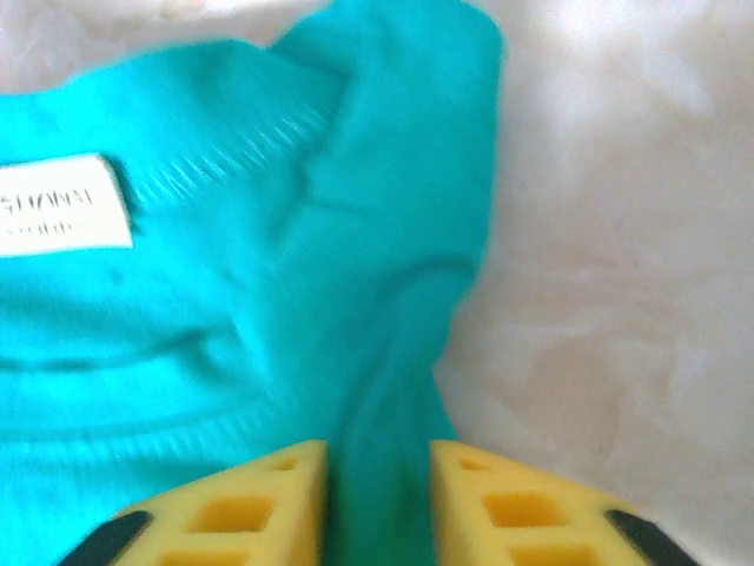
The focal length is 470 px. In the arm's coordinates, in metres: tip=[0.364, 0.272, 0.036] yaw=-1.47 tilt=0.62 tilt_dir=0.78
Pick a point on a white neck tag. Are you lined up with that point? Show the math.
White neck tag: at (61, 202)
Going straight down, the gripper lands at: (388, 456)
Offset right in the image ~ -0.097 m
Offset up in the image ~ 0.061 m
Image right, in the arm's axes = (cos(yaw), sin(yaw)) = (cos(-1.47), sin(-1.47)) = (0.101, -0.995)
Image up, in the arm's axes = (-sin(yaw), cos(yaw)) = (0.995, 0.101)
Move = offset right * image right + offset up * image up = -0.097 * (0.101, -0.995) + 0.061 * (0.995, 0.101) = (0.051, 0.103) m
Target = tip + move = (0.364, 0.272) + (0.051, 0.103) = (0.415, 0.375) m
Distance to move = sqrt(0.051**2 + 0.103**2) = 0.115 m
Lined up (within 0.02 m)? 0.115 >= 0.02, so no
